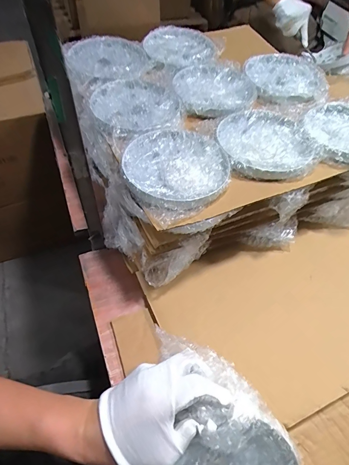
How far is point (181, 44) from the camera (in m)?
0.542
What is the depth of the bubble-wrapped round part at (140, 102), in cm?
46.4
